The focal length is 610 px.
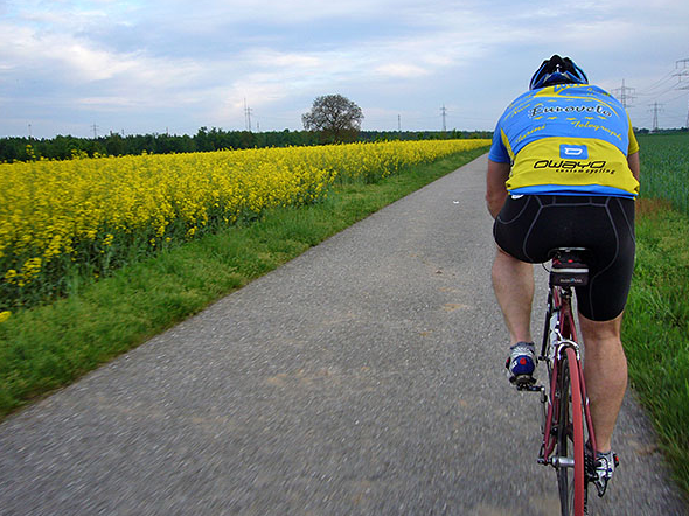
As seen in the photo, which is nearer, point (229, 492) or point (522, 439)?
point (229, 492)

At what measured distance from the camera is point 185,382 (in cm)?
390

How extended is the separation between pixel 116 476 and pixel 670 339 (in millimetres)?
3665

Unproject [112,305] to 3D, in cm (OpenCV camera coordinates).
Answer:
(-203, 41, 524)

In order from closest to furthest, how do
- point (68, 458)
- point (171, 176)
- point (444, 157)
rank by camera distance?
point (68, 458)
point (171, 176)
point (444, 157)

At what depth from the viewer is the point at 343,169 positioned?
59.9 feet

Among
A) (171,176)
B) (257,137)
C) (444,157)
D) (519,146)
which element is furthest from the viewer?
(257,137)

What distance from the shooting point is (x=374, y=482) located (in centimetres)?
272

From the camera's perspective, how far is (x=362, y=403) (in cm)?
357

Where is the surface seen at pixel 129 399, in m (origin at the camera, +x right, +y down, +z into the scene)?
(-1.31, 0.86, 3.63)

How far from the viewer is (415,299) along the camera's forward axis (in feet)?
19.3

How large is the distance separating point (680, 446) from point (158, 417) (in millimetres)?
2686

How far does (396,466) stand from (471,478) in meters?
0.34

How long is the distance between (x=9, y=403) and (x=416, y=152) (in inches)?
1096

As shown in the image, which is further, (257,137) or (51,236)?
(257,137)

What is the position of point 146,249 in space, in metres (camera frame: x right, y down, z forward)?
(-2.47, -0.11, 7.51)

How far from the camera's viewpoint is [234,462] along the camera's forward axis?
9.50ft

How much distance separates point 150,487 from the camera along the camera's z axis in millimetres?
2683

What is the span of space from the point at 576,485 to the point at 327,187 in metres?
13.4

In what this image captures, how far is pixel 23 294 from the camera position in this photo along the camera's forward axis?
565cm

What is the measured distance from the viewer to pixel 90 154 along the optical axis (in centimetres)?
2582

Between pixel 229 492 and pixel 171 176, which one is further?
pixel 171 176

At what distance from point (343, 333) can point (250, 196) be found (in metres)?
5.79
